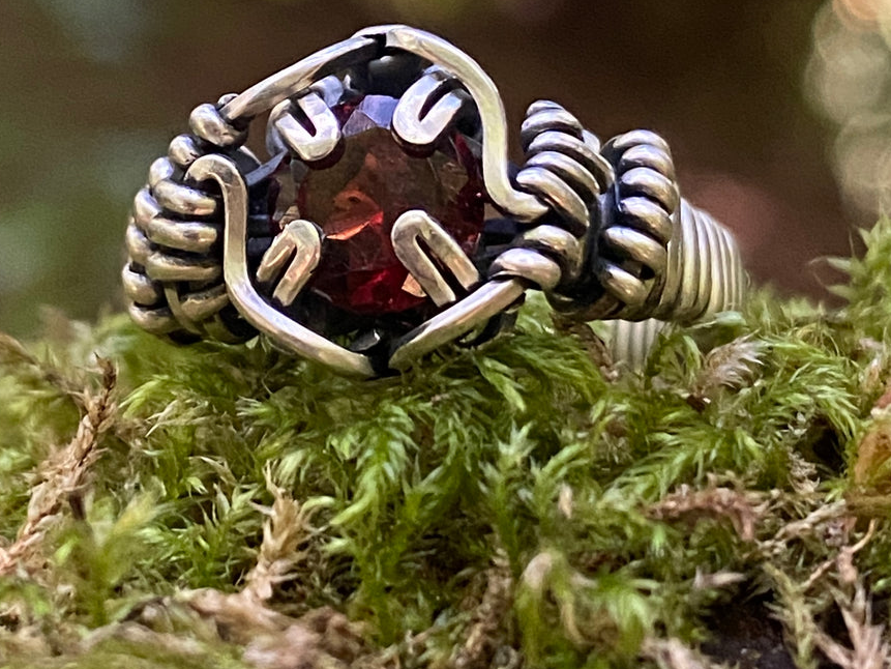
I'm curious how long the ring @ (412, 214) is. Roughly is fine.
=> 2 centimetres
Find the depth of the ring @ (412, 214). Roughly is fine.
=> 6 centimetres
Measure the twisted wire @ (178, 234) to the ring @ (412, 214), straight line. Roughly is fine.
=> 1 centimetre
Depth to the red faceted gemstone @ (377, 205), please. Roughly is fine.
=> 6 centimetres
